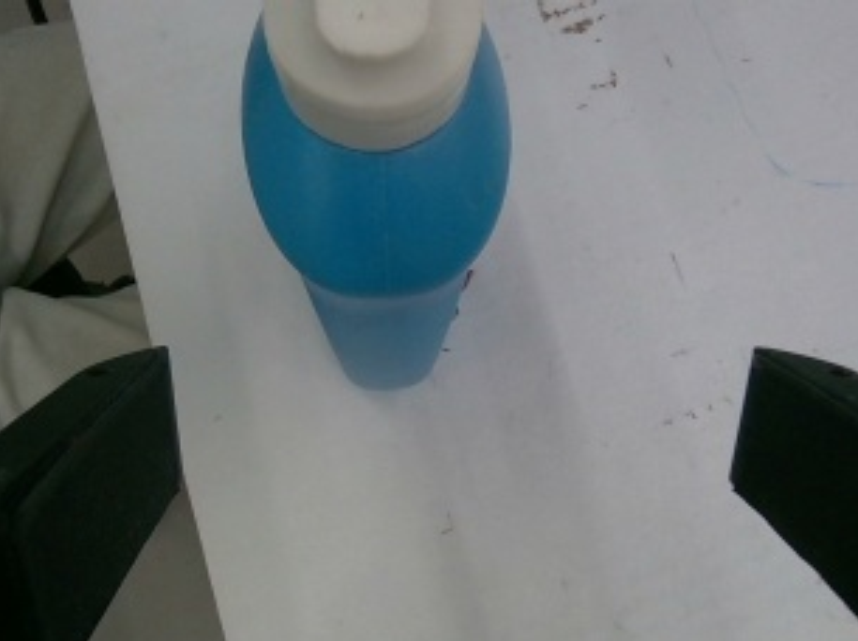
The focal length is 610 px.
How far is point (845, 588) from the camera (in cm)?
7.8
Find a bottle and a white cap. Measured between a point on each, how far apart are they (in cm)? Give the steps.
Bottle: at (375, 130), depth ≈ 9.3 cm
White cap: at (372, 57), depth ≈ 7.9 cm
Offset across the image ≈ 0.5 cm
Depth offset = 9.3 − 7.9 = 1.4 cm
Distance = √(offset across the image² + depth offset²) = √(0.5² + 1.4²) = 1.5 cm
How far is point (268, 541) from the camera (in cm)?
25.9
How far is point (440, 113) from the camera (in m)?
0.10
